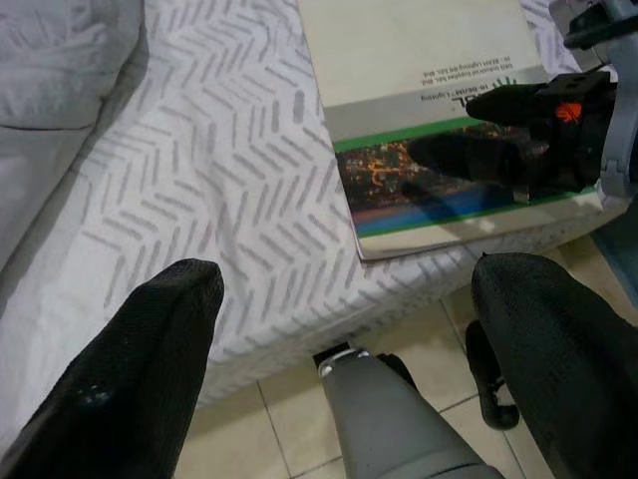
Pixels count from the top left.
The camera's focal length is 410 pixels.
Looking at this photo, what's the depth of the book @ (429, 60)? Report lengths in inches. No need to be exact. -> ~14 in
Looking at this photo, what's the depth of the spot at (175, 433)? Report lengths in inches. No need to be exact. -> ~3 in
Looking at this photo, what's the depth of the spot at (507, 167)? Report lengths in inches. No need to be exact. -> ~9 in
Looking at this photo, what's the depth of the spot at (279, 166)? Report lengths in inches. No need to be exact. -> ~13 in
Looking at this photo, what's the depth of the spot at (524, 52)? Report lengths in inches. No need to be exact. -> ~14 in
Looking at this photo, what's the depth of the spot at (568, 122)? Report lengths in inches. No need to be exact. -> ~8 in
